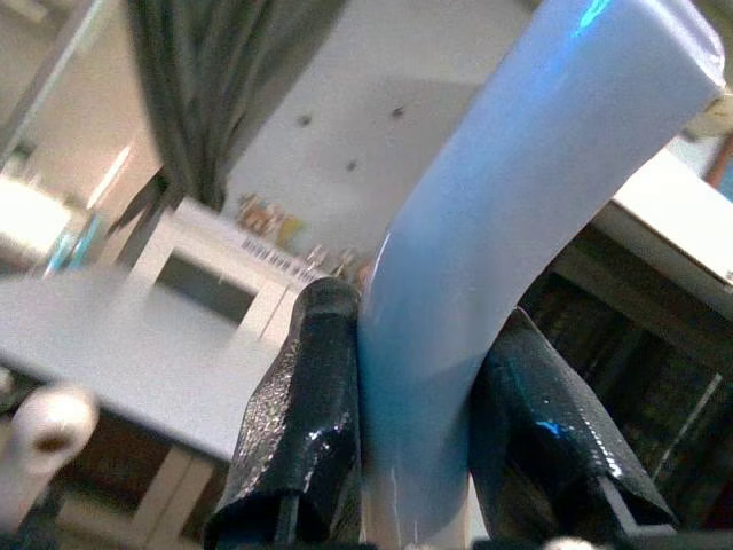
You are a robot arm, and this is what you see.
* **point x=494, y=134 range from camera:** 6cm
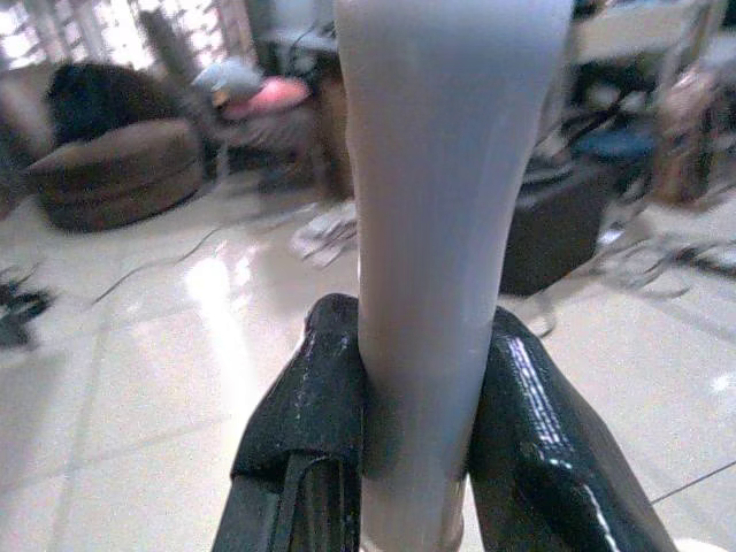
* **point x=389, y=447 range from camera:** 7cm
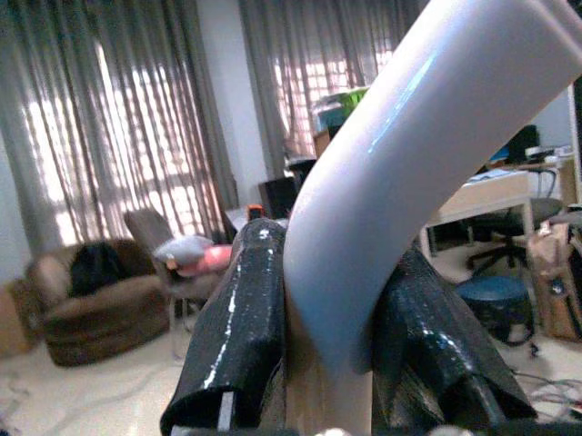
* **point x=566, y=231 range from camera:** 122cm
